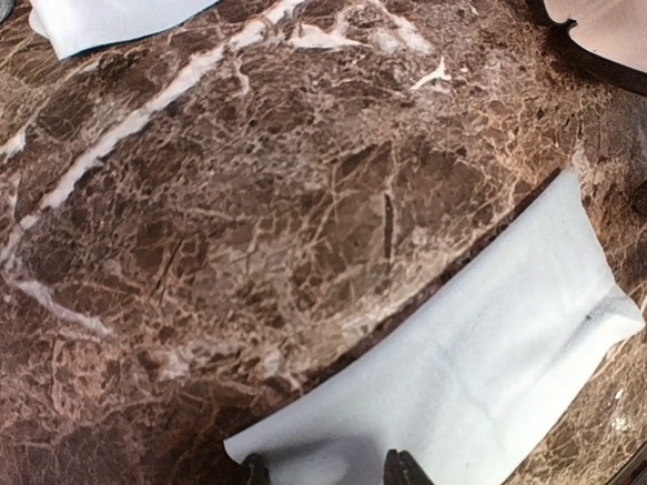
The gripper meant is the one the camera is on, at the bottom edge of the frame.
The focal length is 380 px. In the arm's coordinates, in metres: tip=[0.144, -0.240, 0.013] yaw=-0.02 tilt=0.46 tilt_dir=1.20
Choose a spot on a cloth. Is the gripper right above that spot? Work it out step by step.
Cloth: pixel (467, 385)
Where the gripper would land: (325, 462)
Offset right in the picture ≈ 0.043 m
Offset up in the picture ≈ 0.018 m
Picture right, in the arm's axes = (cos(yaw), sin(yaw)) = (cos(-0.02), sin(-0.02)) = (1.000, -0.020)
Picture up, in the arm's axes = (-sin(yaw), cos(yaw)) = (0.020, 1.000)
Move = offset right · picture right + offset up · picture up = 0.043 · (1.000, -0.020) + 0.018 · (0.020, 1.000) = (0.043, 0.017) m
Goal = tip + move = (0.144, -0.240) + (0.043, 0.017) = (0.187, -0.223) m
Distance to move = √(0.043² + 0.017²) = 0.046 m
Lined up (within 0.02 m)? 0.046 ≥ 0.02, so no
